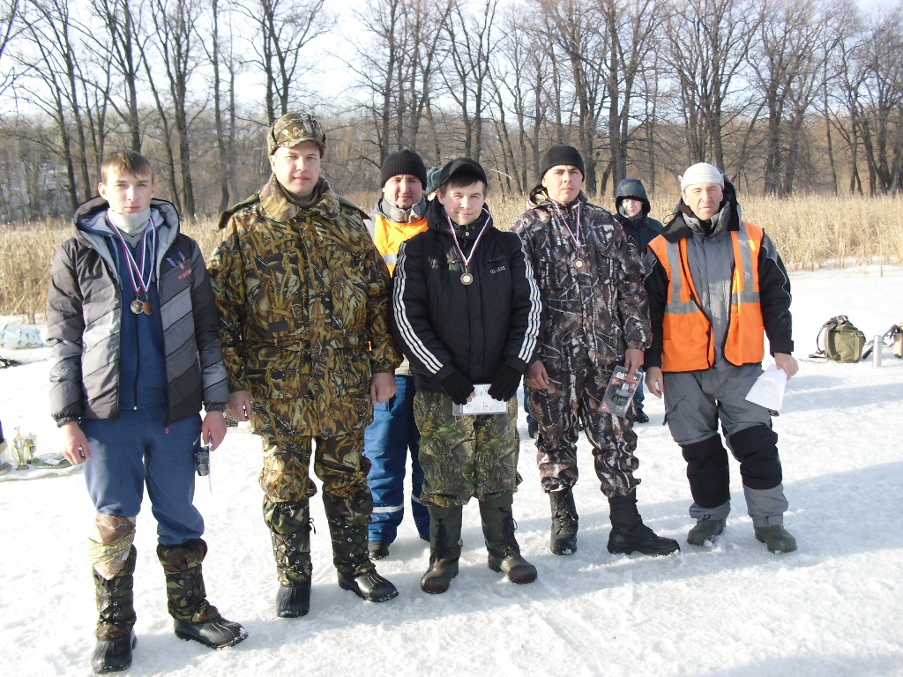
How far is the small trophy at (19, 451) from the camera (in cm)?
440.2
